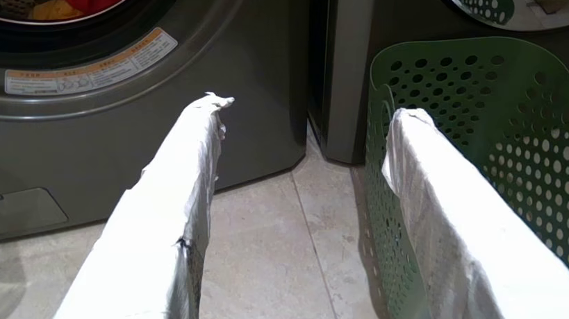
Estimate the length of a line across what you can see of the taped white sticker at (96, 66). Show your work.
True size ≈ 23.6 cm
Edge pixels: (6, 92), (177, 43)
Size in pixels = √((177 − 6)² + (92 − 43)²) = 178 px
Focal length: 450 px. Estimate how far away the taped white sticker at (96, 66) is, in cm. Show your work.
Distance = focal length × true size / size in pixels = 450 × 23.6 / 178 = 59.7 cm
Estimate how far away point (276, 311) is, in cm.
72.5
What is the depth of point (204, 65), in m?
0.642
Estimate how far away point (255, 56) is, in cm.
65.4
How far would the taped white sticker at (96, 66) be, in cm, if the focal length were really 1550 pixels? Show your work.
Distance = focal length × true size / size in pixels = 1550 × 23.6 / 178 = 205.5 cm
